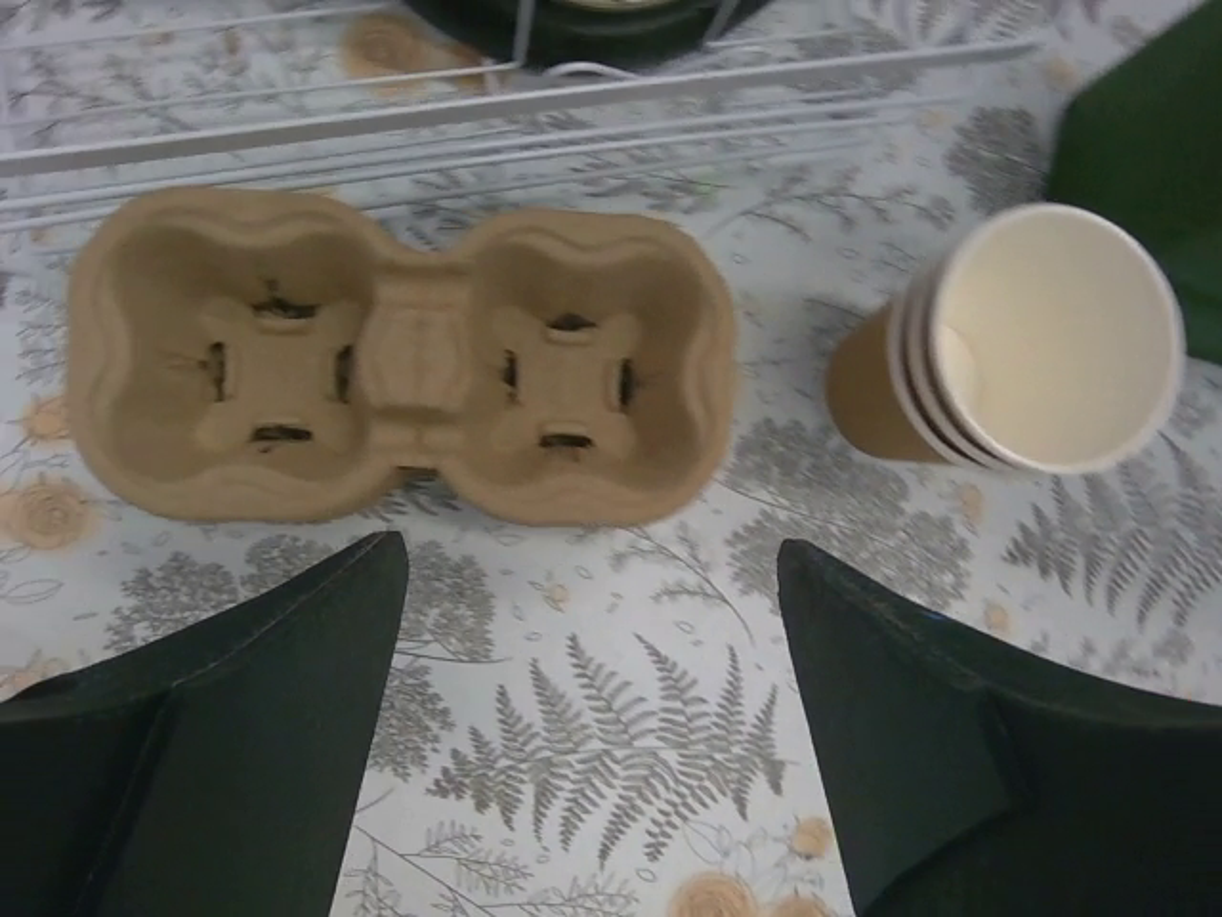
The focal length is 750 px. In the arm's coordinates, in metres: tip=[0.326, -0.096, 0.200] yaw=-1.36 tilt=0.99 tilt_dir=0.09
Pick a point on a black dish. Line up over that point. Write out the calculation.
Black dish: pixel (646, 37)
Going straight down, the gripper lands at: (518, 549)
Error right in the picture: about 0.045 m
Error up in the picture: about 0.208 m
Picture right, in the arm's axes = (cos(yaw), sin(yaw)) = (cos(-1.36), sin(-1.36)) = (0.209, -0.978)
Picture up, in the arm's axes = (-sin(yaw), cos(yaw)) = (0.978, 0.209)
Move = error right * picture right + error up * picture up = 0.045 * (0.209, -0.978) + 0.208 * (0.978, 0.209) = (0.213, -0.001) m
Target = tip + move = (0.326, -0.096) + (0.213, -0.001) = (0.539, -0.097) m
Distance to move = sqrt(0.213^2 + (-0.001)^2) = 0.213 m
Lined up before the move (within 0.02 m)? 0.213 >= 0.02, so no
